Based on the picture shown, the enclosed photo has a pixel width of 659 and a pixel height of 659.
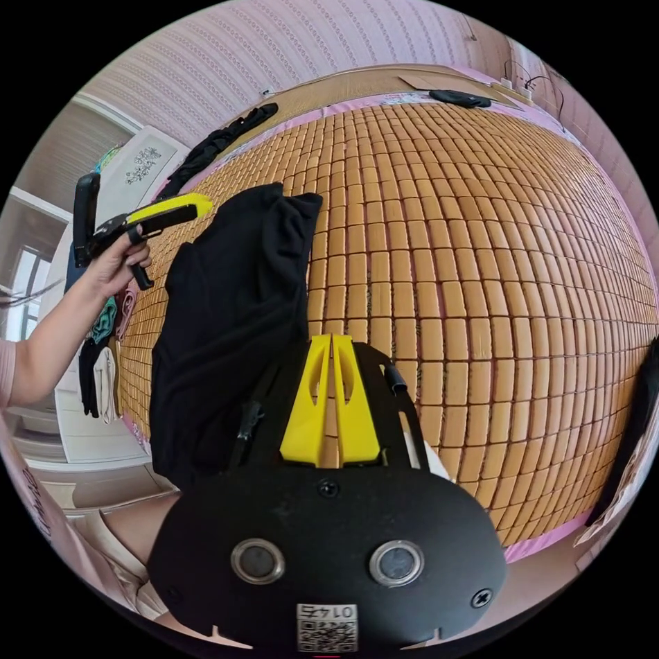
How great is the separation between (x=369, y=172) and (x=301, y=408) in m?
0.263

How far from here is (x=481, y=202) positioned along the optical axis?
140mm

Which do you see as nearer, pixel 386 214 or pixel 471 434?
pixel 471 434

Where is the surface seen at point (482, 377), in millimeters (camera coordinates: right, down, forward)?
(117, 36, 118)

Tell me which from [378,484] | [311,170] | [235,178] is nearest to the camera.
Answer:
[378,484]

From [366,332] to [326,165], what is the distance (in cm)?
24.9

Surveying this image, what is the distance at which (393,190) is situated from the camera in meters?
0.177

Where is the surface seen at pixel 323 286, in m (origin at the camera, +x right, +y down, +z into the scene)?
(-0.006, -0.041, 0.183)

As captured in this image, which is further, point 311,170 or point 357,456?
point 311,170

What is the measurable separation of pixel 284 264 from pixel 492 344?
20.3 centimetres

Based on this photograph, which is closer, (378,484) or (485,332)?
(378,484)

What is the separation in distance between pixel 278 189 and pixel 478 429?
1.188 ft

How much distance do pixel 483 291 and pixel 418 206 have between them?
107 mm

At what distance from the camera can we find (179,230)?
0.368 m

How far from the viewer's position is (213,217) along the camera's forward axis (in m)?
0.309

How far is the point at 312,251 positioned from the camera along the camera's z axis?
198 mm

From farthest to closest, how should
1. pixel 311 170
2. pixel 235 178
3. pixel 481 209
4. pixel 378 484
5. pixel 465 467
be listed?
pixel 235 178 → pixel 311 170 → pixel 481 209 → pixel 465 467 → pixel 378 484

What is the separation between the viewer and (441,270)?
0.146 meters

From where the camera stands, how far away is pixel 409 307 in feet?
0.491

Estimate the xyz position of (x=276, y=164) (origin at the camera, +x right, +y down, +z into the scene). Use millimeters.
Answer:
(-96, -298, 270)

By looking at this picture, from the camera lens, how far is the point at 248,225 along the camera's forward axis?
0.800 feet

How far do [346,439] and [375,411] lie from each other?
0.016m

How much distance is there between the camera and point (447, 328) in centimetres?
13.5
